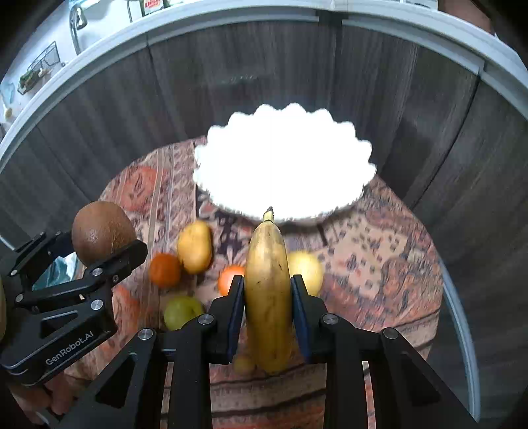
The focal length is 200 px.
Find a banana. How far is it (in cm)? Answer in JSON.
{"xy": [266, 277], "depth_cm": 10.3}
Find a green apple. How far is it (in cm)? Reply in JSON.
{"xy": [182, 309], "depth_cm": 19.9}
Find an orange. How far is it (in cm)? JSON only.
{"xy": [165, 268], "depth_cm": 23.2}
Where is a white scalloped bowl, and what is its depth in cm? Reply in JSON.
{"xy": [296, 161], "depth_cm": 36.0}
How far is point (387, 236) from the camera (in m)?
0.270
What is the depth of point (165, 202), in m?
0.336
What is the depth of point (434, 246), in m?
0.245
